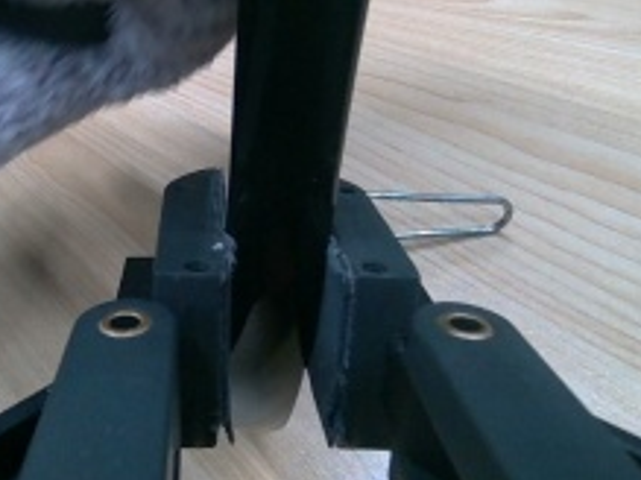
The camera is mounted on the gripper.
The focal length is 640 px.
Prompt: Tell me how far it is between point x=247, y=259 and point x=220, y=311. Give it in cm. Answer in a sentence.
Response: Measured in 3D, the distance from point x=247, y=259 to point x=220, y=311 is 1.1 cm.

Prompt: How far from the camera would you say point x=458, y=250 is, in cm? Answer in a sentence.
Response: The distance from the camera to point x=458, y=250 is 20.3 cm.

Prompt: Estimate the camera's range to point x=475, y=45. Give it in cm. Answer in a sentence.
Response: Point x=475, y=45 has a depth from the camera of 30.3 cm.

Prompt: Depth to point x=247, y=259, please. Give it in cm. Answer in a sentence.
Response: In camera coordinates, point x=247, y=259 has a depth of 8.7 cm.

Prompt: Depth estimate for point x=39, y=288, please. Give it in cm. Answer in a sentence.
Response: From the viewpoint of this photo, point x=39, y=288 is 19.9 cm away.

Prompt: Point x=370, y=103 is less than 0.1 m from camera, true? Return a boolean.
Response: False

